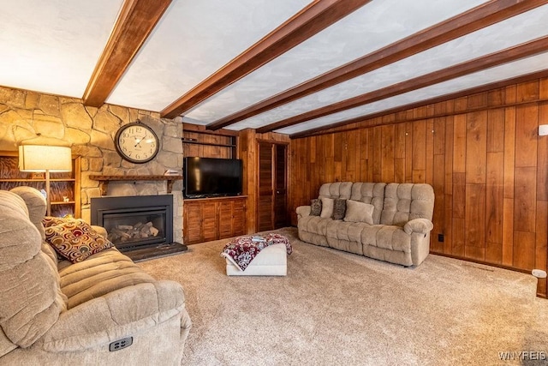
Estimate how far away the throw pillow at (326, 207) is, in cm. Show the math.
Opposite edges: (327, 197), (326, 218)
Real span ≈ 35.8 cm
Span in pixels = √((327 - 326)² + (218 - 197)²) = 21 px
Focal length ≈ 260 px
Depth = focal length × real span / span in pixels = 260 × 35.8 / 21 = 443.2 cm
